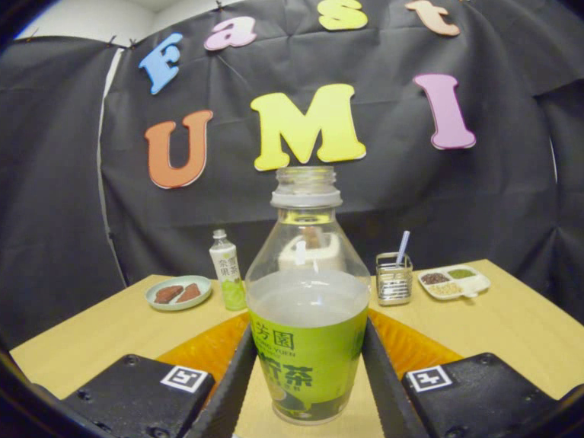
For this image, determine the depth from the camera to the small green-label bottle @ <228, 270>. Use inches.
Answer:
19.4in
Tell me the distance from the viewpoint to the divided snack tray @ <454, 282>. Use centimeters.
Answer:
45.3cm
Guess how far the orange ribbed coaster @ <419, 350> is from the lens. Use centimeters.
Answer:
8.6cm
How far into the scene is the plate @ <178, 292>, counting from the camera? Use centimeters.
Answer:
58.7cm
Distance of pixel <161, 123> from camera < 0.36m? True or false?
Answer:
false
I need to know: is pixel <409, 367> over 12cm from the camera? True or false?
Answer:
false
